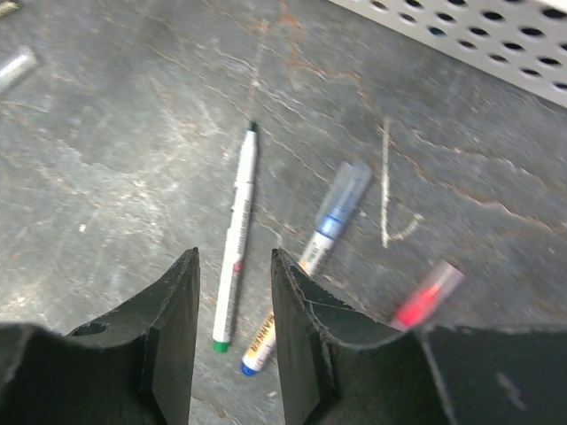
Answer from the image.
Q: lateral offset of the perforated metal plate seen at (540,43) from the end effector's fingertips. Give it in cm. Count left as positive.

-11.5

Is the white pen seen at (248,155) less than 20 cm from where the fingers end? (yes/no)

Yes

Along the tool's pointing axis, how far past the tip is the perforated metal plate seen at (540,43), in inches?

2.3

